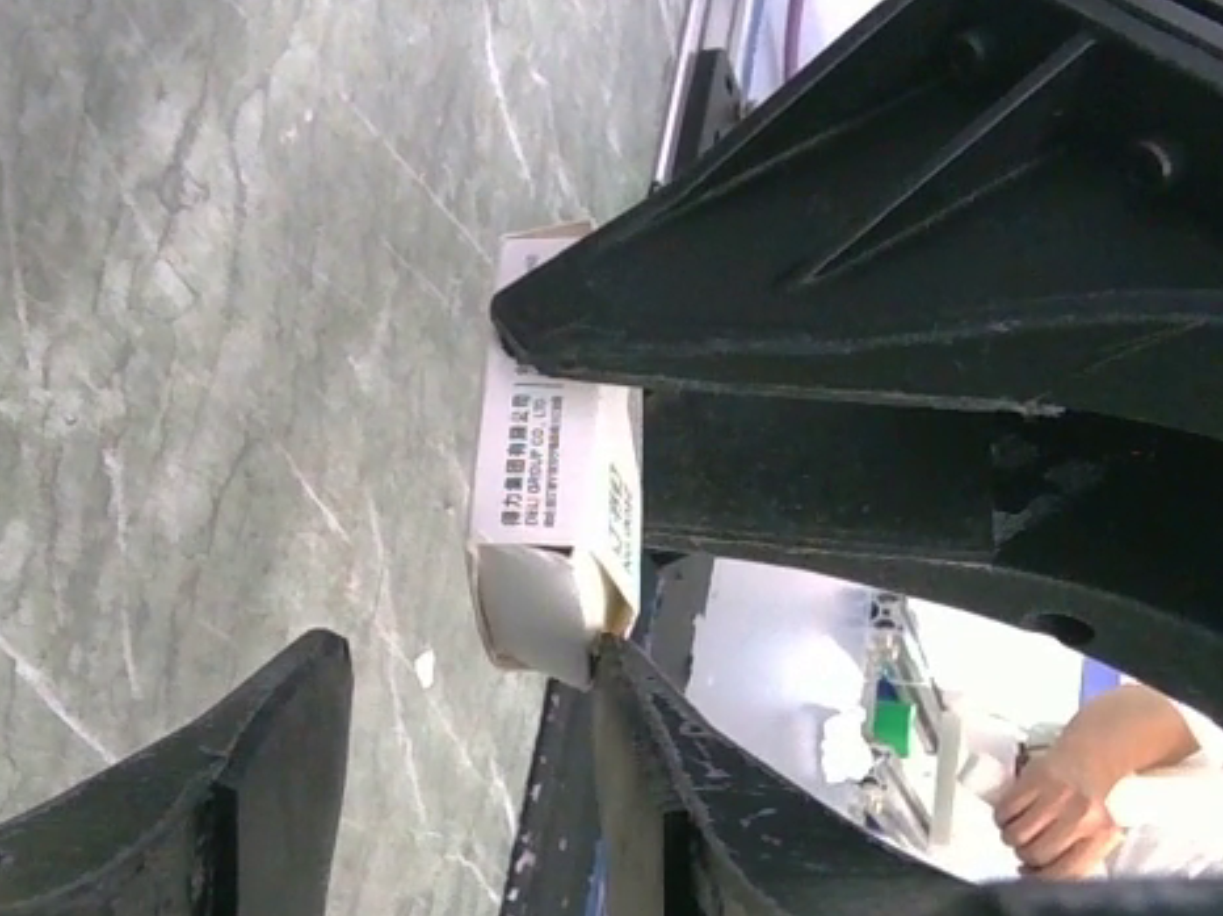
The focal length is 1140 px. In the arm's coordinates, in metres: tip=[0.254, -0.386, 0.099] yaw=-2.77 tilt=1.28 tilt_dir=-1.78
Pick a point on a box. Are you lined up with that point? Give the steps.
Box: pixel (560, 426)
Going straight down, the gripper lands at: (468, 651)
Offset right in the picture ~ -0.003 m
Offset up in the picture ~ 0.029 m
Picture right, in the arm's axes = (cos(yaw), sin(yaw)) = (cos(-2.77), sin(-2.77)) = (-0.932, -0.363)
Picture up, in the arm's axes = (-sin(yaw), cos(yaw)) = (0.363, -0.932)
Move = offset right * picture right + offset up * picture up = -0.003 * (-0.932, -0.363) + 0.029 * (0.363, -0.932) = (0.013, -0.026) m
Target = tip + move = (0.254, -0.386) + (0.013, -0.026) = (0.267, -0.412) m
Distance to move = sqrt(0.013**2 + (-0.026)**2) = 0.029 m
Lined up (within 0.02 m)? 0.029 >= 0.02, so no
